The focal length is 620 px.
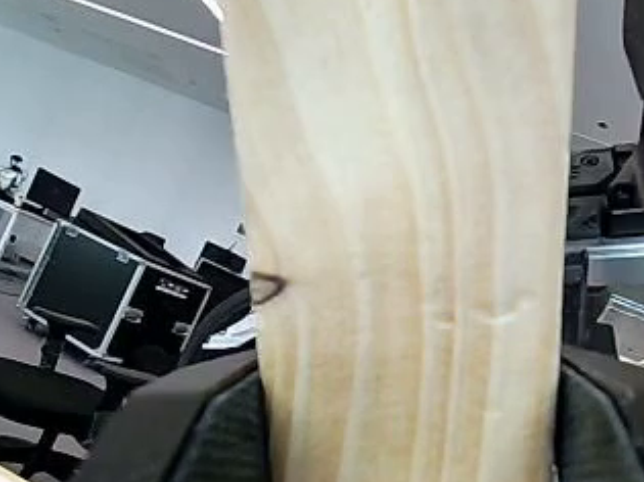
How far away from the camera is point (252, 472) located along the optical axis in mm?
80

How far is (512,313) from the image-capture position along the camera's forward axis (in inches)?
3.14

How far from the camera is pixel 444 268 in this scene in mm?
81

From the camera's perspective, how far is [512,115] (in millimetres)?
80

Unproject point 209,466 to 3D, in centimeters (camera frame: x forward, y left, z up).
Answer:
(6.8, 1.2, -2.5)

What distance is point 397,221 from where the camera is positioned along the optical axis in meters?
0.08

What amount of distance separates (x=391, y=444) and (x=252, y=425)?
19 mm

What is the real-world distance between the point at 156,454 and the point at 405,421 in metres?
0.03

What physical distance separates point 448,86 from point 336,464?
0.05m

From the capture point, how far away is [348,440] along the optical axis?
8.3 cm

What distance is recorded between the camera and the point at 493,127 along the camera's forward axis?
0.262ft

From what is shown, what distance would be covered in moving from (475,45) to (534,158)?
16 mm

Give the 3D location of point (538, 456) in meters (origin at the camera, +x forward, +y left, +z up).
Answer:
(0.079, -0.030, -0.030)

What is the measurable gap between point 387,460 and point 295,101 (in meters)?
0.05

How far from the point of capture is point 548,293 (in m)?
0.08

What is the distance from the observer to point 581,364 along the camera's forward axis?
0.261ft

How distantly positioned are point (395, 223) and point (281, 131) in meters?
0.02

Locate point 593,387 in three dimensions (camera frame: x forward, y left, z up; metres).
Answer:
(0.072, -0.034, -0.018)
